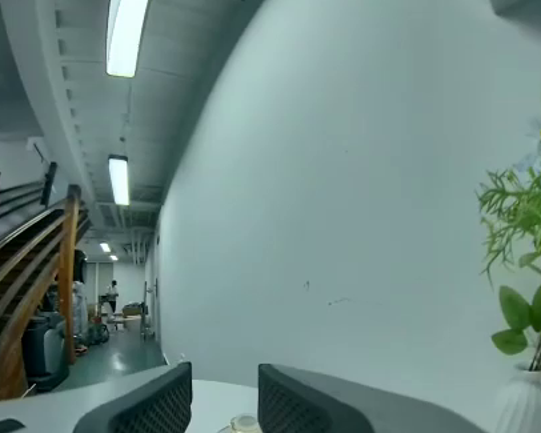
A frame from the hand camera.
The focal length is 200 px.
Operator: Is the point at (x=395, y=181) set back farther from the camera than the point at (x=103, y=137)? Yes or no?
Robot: No.
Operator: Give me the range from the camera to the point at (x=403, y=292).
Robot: 270 mm.
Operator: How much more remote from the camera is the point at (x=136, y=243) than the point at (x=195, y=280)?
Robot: 2834 mm.
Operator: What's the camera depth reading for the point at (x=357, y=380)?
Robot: 270 mm.
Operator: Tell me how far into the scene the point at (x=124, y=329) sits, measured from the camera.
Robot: 3552 mm.
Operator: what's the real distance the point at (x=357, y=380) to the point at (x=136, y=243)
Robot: 4947 mm.
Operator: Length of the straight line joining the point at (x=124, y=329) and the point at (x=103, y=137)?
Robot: 4411 mm.
